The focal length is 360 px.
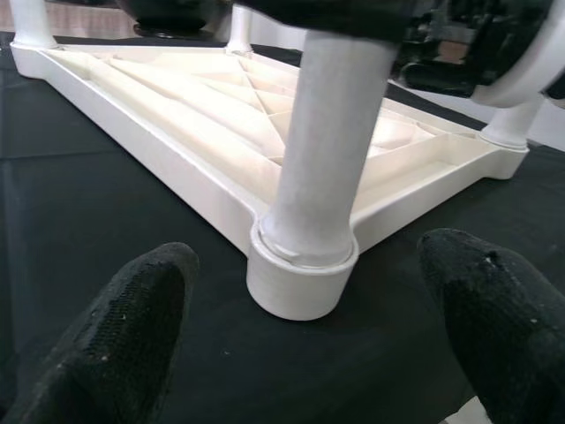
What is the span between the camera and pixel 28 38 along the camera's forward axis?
1.343 feet

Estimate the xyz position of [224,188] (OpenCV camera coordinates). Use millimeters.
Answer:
(-35, -14, 210)

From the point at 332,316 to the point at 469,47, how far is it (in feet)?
0.445

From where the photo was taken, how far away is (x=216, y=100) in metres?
0.352

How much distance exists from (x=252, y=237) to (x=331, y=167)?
55 mm

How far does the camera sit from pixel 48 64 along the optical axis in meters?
0.391

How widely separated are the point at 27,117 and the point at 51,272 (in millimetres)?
222

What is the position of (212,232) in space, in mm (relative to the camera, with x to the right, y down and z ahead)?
(-46, 13, 231)

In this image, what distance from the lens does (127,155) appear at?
0.976ft

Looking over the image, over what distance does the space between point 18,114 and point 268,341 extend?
32.2 centimetres

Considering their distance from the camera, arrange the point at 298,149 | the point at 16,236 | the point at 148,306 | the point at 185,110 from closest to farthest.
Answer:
the point at 148,306, the point at 298,149, the point at 16,236, the point at 185,110

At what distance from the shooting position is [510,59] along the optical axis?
0.121 metres

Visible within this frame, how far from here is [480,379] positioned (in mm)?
72

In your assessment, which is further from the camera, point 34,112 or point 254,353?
point 34,112

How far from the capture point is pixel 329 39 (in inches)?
4.53

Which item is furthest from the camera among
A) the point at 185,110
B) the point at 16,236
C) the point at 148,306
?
the point at 185,110

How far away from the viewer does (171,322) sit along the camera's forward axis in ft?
0.259

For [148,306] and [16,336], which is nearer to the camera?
[148,306]

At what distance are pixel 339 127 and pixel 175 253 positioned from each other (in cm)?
7.3

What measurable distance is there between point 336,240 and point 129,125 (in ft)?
0.682

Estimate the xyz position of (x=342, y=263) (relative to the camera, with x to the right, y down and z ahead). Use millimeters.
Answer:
(27, 24, 166)

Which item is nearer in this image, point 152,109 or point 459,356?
point 459,356

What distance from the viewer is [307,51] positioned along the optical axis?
0.123 meters
